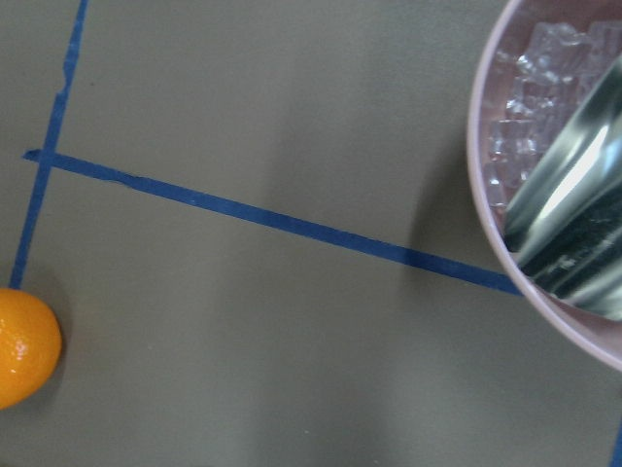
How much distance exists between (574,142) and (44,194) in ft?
1.074

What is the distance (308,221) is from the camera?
0.948ft

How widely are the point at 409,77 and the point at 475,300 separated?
5.64 inches

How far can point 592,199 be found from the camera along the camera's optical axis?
199 millimetres

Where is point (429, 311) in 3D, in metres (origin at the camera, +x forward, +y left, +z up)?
(0.278, -0.072, -0.049)

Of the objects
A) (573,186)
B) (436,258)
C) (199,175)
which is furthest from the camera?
(199,175)

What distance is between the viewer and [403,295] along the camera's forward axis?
28.0 cm

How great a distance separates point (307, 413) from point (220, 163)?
0.172 m

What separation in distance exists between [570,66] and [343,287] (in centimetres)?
17.4

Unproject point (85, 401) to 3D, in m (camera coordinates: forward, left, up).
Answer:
(0.312, 0.158, -0.118)

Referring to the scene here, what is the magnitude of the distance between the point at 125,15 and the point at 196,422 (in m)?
0.281

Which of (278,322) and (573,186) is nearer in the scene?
(573,186)

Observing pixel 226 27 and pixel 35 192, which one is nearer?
pixel 226 27

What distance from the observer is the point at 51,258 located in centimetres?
31.6

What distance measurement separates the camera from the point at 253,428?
295 millimetres

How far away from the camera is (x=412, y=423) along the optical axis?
0.917ft

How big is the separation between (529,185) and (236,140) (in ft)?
0.586

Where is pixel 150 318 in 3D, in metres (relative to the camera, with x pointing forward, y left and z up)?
(0.305, 0.110, -0.059)

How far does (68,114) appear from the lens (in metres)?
0.314

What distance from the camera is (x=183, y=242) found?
30.1 centimetres

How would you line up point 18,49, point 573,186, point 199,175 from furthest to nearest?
point 18,49, point 199,175, point 573,186

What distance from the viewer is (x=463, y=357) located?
275 millimetres

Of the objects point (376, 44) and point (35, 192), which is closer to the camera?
point (376, 44)
